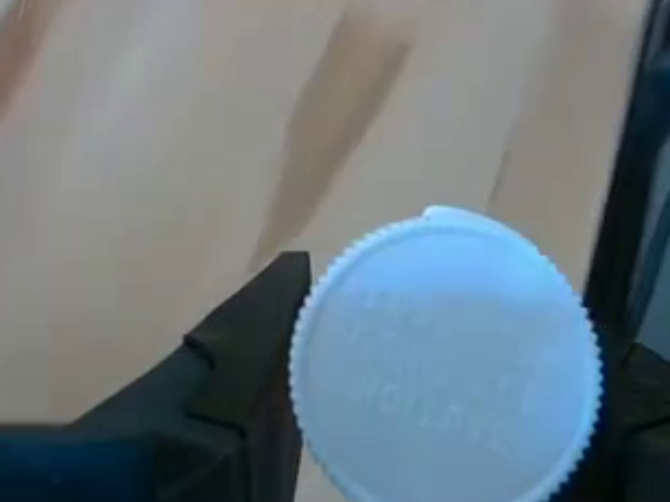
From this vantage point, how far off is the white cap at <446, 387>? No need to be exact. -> 6 cm
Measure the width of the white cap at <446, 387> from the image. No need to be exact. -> 3 cm
